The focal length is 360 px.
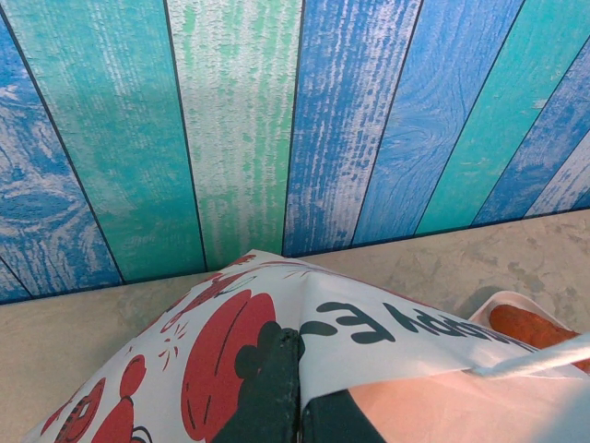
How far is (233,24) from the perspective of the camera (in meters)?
0.253

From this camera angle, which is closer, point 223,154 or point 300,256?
point 223,154

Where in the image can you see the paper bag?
(221, 351)

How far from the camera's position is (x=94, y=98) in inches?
10.42

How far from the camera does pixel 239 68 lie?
278 millimetres

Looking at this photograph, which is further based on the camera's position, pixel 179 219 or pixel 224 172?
pixel 179 219

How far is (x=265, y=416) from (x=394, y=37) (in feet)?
1.004

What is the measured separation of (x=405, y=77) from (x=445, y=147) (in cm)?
11.3

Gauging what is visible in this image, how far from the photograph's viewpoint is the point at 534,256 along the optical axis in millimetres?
477

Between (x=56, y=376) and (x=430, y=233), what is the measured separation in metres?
0.470

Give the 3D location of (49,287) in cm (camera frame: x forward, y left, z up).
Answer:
(39.1, 27.2, -7.2)

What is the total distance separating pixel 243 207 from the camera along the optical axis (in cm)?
38.5

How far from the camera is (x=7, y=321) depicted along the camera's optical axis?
1.171 ft

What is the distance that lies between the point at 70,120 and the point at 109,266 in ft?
0.586

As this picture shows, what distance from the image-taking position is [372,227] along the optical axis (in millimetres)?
470

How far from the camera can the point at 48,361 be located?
33.6 cm

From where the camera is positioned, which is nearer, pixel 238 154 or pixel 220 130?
pixel 220 130

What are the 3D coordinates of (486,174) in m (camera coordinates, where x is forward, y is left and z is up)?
(0.451, -0.239, 0.059)
